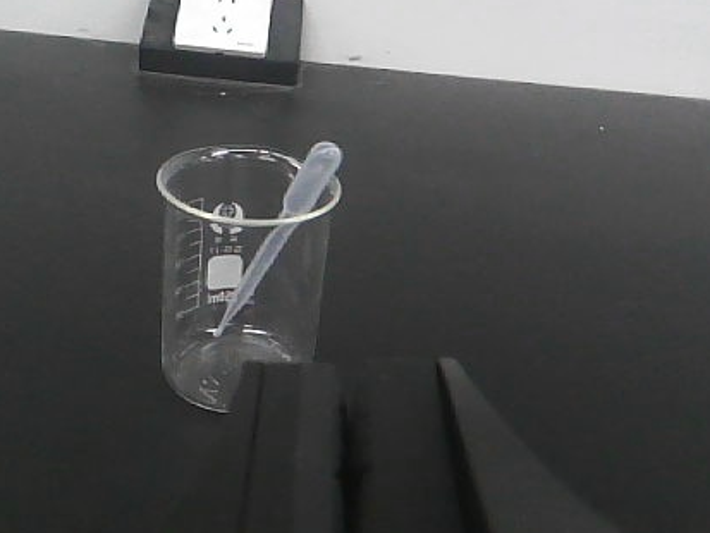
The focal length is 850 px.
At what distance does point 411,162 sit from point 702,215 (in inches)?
8.47

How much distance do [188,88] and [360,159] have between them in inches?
7.63

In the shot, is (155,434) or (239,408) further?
(155,434)

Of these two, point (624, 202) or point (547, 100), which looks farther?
point (547, 100)

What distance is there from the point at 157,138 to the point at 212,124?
0.176ft

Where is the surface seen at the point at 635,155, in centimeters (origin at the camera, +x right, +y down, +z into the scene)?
(23.7, -9.4, 71.7)

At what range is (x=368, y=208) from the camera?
1.874 feet

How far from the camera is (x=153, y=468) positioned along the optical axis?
1.111ft

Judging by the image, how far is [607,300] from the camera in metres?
0.498

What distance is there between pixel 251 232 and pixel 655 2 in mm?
653

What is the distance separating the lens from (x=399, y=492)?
88 mm

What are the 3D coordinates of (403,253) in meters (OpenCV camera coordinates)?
(0.029, -0.008, 0.520)

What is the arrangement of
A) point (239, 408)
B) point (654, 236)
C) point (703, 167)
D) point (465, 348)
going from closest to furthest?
point (239, 408) < point (465, 348) < point (654, 236) < point (703, 167)

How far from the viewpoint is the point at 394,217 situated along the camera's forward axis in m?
0.562

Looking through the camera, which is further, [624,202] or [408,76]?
[408,76]

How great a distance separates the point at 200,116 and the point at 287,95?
9.8 centimetres

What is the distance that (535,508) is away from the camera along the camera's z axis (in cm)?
8.6

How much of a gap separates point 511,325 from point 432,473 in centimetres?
37.9

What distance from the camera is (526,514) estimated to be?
85 millimetres

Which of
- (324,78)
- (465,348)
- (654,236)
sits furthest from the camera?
(324,78)

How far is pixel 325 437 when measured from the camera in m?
0.099

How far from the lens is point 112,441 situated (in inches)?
13.75

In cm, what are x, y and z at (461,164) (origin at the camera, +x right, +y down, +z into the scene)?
(8.3, -8.0, 66.0)
